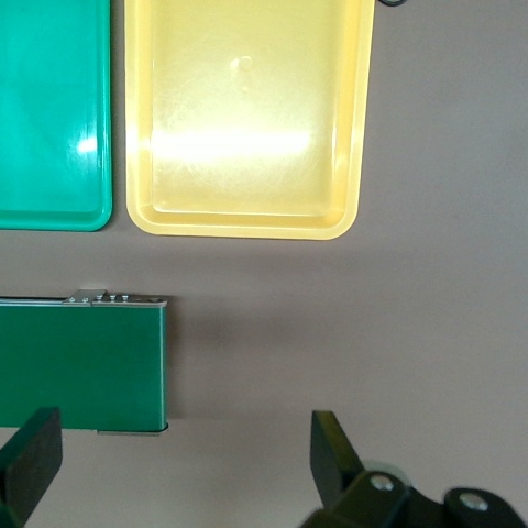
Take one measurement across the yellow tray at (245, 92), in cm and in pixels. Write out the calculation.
Real span ≈ 26.4 cm
Opposite edges: (127, 119), (363, 119)
Span in the image = 363 - 127 = 236 px
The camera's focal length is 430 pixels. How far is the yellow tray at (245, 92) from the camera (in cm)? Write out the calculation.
Distance = focal length * real span / span in the image = 430 * 26.4 / 236 = 48.1 cm
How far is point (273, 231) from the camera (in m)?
0.497
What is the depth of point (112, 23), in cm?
47.9
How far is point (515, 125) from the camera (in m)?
0.491
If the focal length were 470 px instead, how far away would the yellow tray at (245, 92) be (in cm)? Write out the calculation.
Distance = focal length * real span / span in the image = 470 * 26.4 / 236 = 52.6 cm
